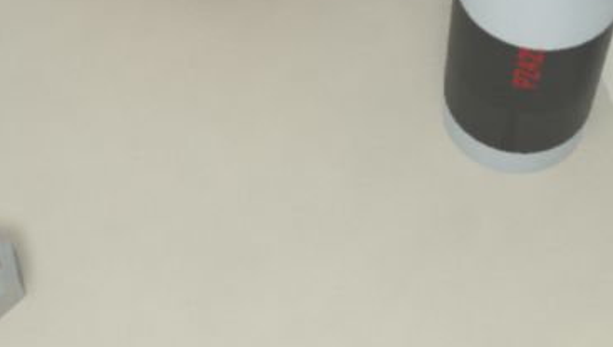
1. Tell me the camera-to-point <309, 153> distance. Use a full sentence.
The range from the camera to point <309, 153> is 47.9 centimetres.
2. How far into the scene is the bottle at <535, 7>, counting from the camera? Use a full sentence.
The z-distance from the camera to the bottle at <535, 7> is 38.8 centimetres.
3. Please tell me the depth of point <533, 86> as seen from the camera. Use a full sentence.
The range from the camera to point <533, 86> is 42.0 centimetres.
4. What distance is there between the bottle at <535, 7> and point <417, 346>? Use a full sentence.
distance from the bottle at <535, 7> to point <417, 346> is roughly 12.6 centimetres
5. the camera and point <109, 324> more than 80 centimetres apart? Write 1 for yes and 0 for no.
0
